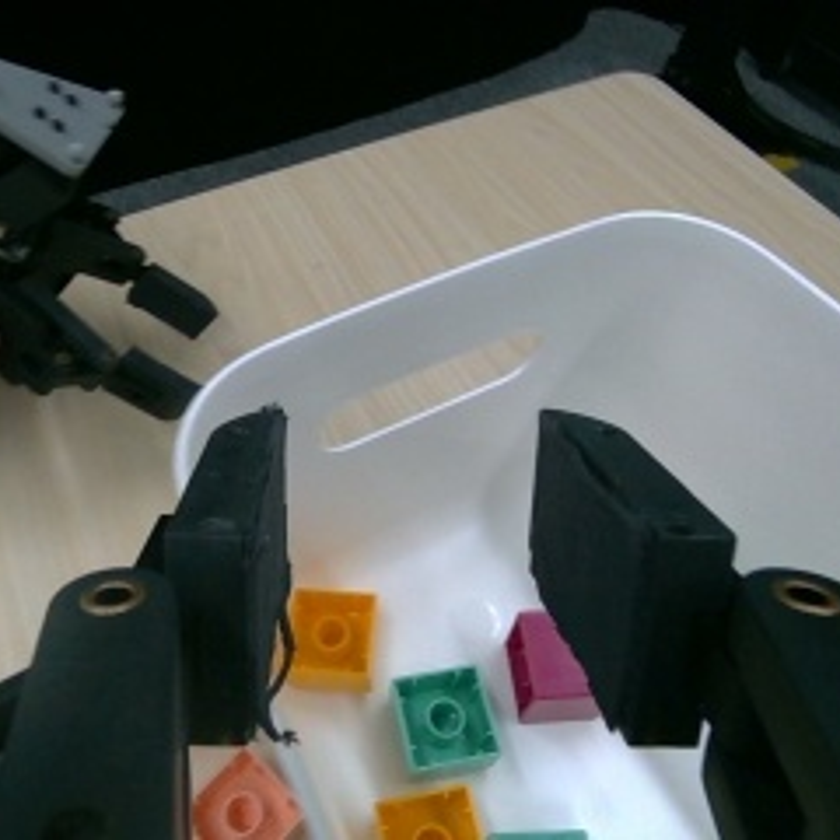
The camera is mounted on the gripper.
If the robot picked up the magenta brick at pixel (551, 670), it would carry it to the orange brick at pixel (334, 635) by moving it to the left in the frame.
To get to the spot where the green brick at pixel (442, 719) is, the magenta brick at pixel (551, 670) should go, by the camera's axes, 1.5 in left, 0.7 in down and 0.2 in forward.
